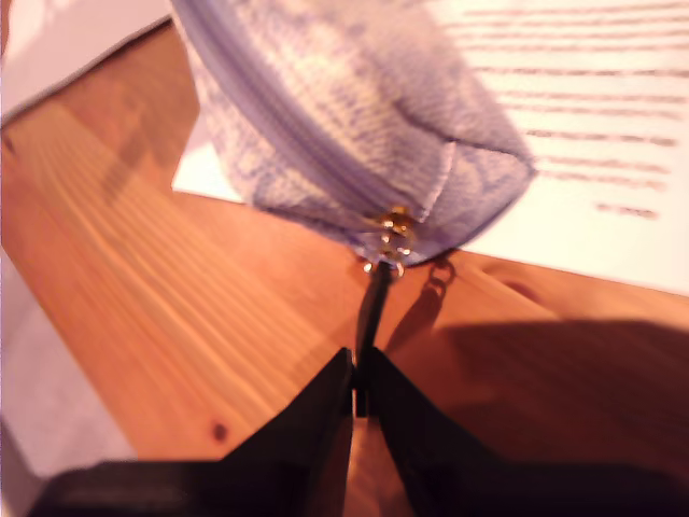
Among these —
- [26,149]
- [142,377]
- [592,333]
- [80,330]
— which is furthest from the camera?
[26,149]

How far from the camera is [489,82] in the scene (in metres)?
0.161

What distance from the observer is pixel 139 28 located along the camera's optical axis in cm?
28.5

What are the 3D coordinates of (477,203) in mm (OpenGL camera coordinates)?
(35, 16, -134)

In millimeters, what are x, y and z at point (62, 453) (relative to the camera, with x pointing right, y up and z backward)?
(-130, -87, -221)

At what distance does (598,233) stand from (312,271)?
0.093 m

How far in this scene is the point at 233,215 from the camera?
205 millimetres

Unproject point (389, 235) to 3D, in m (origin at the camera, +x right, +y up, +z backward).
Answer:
(0.010, 0.007, -0.125)

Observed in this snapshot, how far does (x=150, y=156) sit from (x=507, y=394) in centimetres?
20.4

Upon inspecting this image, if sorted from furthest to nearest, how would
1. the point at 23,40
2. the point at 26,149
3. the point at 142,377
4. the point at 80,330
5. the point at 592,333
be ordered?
the point at 23,40
the point at 26,149
the point at 80,330
the point at 142,377
the point at 592,333

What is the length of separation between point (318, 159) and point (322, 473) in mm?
67

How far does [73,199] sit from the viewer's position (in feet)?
0.899

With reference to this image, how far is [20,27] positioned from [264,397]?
394mm

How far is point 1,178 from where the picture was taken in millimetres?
335

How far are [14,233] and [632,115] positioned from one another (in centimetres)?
33.2

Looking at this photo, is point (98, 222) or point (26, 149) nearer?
point (98, 222)

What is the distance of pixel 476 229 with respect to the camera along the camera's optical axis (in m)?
0.147

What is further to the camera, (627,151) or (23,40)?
(23,40)

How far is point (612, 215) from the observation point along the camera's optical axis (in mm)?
132

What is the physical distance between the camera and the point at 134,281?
0.745 feet

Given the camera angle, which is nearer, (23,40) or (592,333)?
(592,333)

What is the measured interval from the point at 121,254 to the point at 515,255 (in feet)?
0.610

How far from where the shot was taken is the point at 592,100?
0.142 metres
